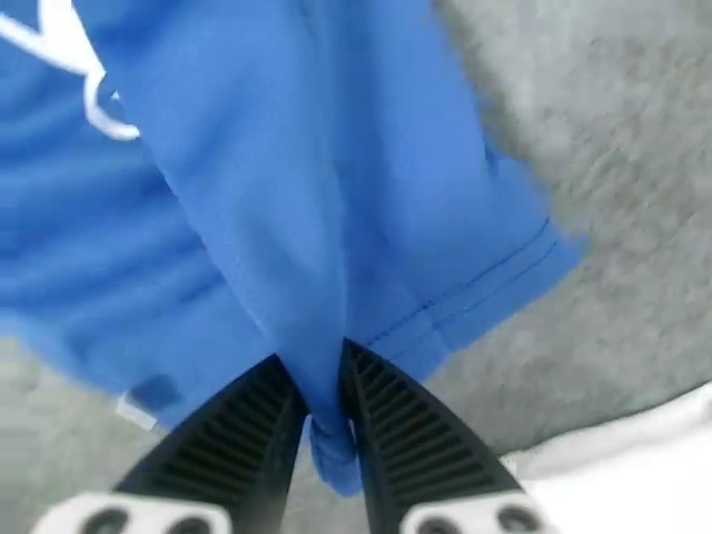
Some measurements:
When point (7, 451) and point (13, 39) are compared by distance to the camera, the closer is point (13, 39).
The Euclidean distance from point (256, 488) to point (482, 45) measures 14.9 cm.
Of point (95, 399) and point (483, 506), the shallower in depth is point (483, 506).
Seen from the camera, point (621, 325) lies at a depth of 20.7 cm.
